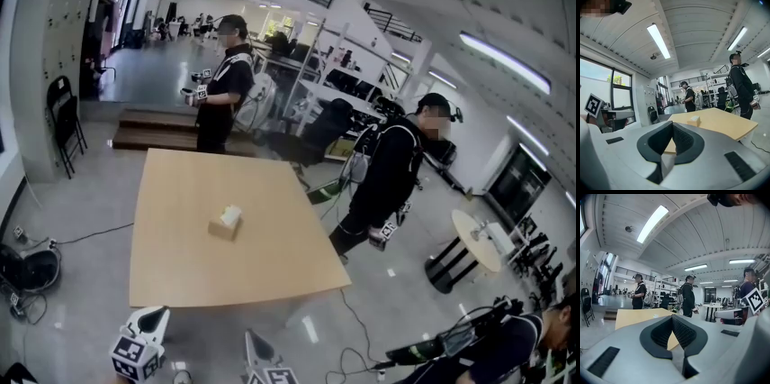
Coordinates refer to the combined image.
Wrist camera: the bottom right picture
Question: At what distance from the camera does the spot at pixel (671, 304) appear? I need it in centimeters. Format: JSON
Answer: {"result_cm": 333.3}

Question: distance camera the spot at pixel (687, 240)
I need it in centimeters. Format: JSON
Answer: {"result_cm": 146.5}

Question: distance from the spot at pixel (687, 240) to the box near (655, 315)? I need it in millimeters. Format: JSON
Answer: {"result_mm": 2152}

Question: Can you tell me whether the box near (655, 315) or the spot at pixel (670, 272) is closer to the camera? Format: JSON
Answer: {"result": "box near (655, 315)"}

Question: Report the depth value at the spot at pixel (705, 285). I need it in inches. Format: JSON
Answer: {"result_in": 211.4}

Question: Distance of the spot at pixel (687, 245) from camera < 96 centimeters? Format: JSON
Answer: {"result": false}

